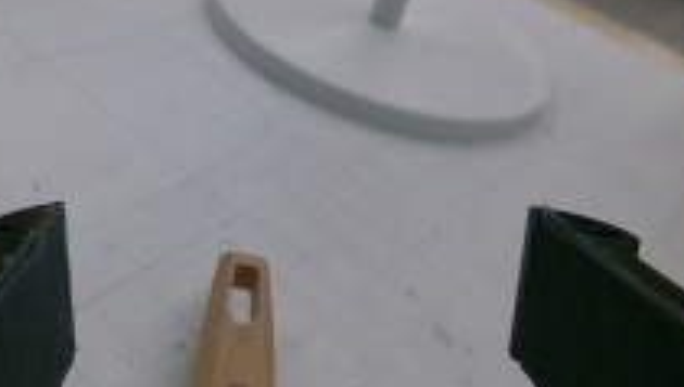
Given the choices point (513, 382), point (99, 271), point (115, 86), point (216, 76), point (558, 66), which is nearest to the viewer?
point (99, 271)

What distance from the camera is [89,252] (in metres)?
0.23

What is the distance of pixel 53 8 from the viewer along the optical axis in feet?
1.15

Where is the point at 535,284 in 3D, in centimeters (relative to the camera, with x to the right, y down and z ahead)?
(2.7, 1.3, 10.5)

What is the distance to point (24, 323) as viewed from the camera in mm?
76

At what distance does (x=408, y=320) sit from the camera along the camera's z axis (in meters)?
0.26

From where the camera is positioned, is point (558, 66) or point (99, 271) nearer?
point (99, 271)

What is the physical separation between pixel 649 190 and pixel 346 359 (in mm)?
231

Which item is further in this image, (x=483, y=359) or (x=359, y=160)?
(x=359, y=160)

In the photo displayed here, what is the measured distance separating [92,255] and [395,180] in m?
0.14

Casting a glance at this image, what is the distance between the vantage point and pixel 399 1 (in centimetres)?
42.0

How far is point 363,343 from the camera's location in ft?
0.80

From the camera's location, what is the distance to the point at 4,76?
11.54 inches

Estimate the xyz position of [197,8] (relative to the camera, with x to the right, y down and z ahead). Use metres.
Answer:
(-0.083, -0.106, 0.398)

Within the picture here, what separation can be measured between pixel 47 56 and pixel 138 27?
59 mm

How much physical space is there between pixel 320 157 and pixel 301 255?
0.07 m

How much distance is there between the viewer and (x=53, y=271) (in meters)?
0.09

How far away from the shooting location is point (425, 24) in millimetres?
449

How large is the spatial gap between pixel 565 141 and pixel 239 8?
7.52 inches

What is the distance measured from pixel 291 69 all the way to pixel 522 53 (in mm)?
170

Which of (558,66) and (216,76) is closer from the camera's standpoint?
(216,76)

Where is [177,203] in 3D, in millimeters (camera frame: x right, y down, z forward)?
(-64, 4, 267)

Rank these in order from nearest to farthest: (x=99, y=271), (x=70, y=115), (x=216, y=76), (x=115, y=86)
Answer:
(x=99, y=271), (x=70, y=115), (x=115, y=86), (x=216, y=76)
